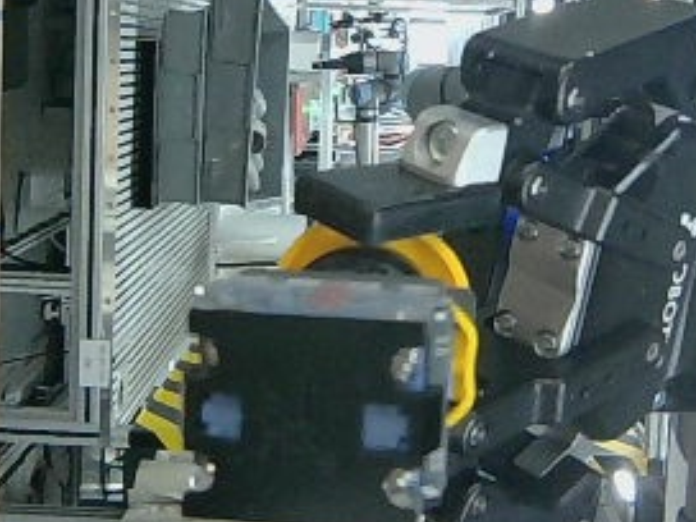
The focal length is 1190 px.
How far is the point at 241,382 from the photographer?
19.1cm

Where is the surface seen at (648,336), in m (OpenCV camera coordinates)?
(0.073, 0.018, 0.290)

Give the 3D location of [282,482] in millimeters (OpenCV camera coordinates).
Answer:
(-10, 35, 194)

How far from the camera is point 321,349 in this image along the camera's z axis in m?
0.19

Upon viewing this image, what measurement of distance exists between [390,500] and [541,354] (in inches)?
3.70

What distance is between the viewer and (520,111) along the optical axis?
25.0 cm

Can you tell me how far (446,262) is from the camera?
0.25 meters

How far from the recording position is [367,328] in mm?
187

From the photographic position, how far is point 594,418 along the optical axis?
29.5 centimetres

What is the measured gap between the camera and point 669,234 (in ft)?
0.94

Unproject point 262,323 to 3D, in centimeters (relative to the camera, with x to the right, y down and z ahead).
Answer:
(-1.3, 1.0, 18.9)

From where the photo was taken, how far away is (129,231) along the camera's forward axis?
2.07m

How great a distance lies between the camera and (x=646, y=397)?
303 mm
